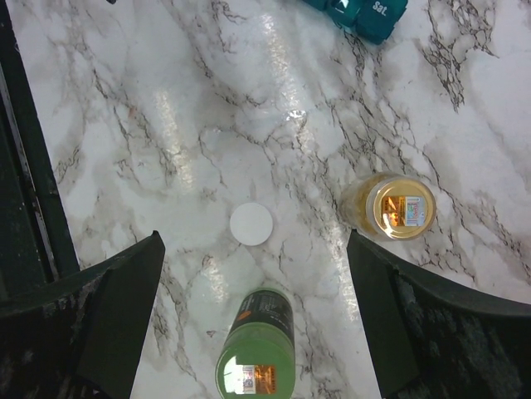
[request] Range to the gold lid in millimeters? Leave out the unit.
[reply] 197
[request] Hey, how wide's the white cap in millimeters? Leave out the unit.
[reply] 38
[request] Does the gold lid fit in 24mm of space side to side? Write 1 for yes and 0 for no.
[reply] 0
[request] What depth does the camera see the white cap at in millimeters? Leave out the unit.
[reply] 289
